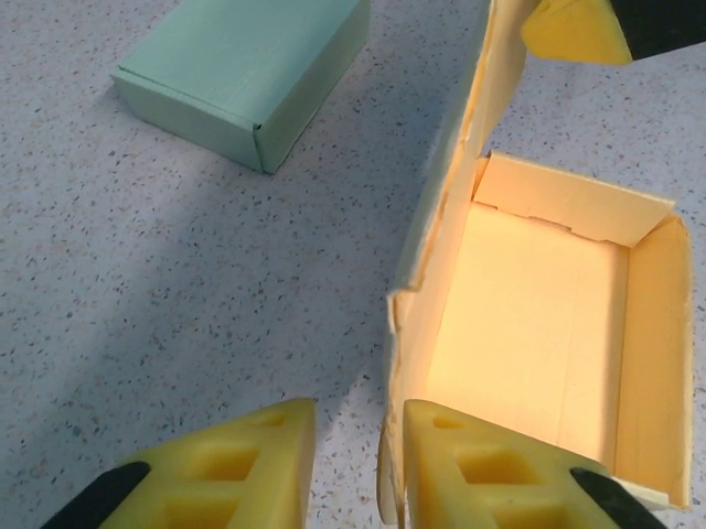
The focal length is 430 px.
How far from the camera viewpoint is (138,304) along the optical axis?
23.8 centimetres

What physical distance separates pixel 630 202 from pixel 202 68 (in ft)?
0.840

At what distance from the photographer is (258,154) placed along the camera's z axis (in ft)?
0.844

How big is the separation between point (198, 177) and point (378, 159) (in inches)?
4.62

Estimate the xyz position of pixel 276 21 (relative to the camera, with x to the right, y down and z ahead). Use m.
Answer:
(-0.049, -0.156, 0.275)

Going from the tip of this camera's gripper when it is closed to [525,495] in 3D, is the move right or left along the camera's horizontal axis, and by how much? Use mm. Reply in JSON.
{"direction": "right", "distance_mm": 22}

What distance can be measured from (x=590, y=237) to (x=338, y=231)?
15.3 cm

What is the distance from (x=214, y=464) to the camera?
71 mm

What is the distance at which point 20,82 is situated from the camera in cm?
30.4

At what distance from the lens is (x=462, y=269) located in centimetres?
25.0

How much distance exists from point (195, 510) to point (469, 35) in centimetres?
36.5

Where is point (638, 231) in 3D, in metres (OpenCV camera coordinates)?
(0.162, -0.018, 0.242)

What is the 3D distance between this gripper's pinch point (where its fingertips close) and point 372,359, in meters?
0.137

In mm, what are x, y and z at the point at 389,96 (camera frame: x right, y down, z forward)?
(26, -119, 305)

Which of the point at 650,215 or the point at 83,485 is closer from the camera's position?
the point at 83,485

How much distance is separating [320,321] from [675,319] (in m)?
0.177

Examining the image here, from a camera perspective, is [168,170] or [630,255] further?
[168,170]

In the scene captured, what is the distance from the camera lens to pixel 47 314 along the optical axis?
0.235m

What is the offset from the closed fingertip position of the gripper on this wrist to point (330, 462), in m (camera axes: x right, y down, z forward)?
(-0.012, 0.062, 0.115)

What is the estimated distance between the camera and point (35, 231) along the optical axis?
0.838 feet

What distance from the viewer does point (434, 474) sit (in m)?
0.062

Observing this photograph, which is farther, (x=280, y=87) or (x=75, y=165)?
(x=75, y=165)

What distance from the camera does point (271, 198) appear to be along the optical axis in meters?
0.268

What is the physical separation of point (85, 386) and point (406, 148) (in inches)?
9.20

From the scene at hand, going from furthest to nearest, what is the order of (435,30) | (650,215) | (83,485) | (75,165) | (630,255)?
(435,30) → (75,165) → (630,255) → (650,215) → (83,485)

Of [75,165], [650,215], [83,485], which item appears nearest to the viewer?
[83,485]

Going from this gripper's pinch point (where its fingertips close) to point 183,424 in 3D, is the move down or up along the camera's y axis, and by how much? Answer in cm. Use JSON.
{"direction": "down", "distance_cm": 4.6}
